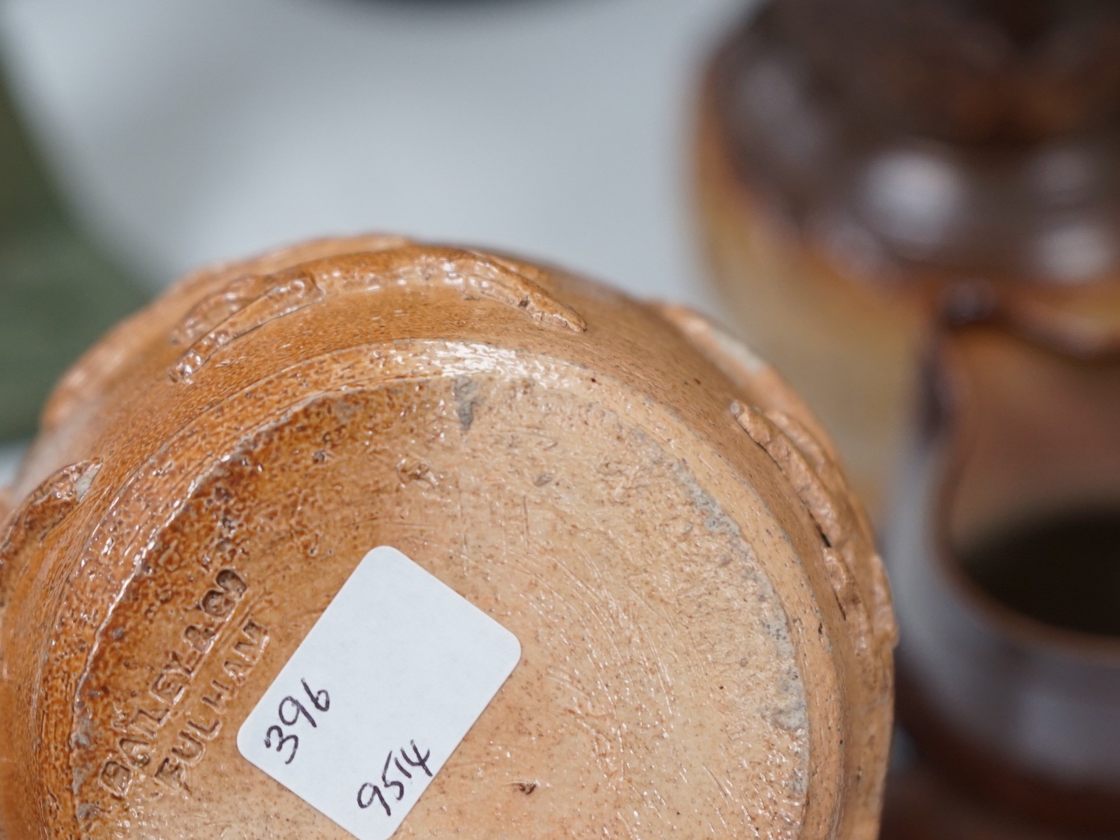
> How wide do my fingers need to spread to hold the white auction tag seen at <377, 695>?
2.0 cm
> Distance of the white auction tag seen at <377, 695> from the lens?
35.5 cm
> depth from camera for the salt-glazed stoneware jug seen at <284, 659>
35.6 cm
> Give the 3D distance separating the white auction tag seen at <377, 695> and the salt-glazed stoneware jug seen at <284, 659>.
1.1 cm
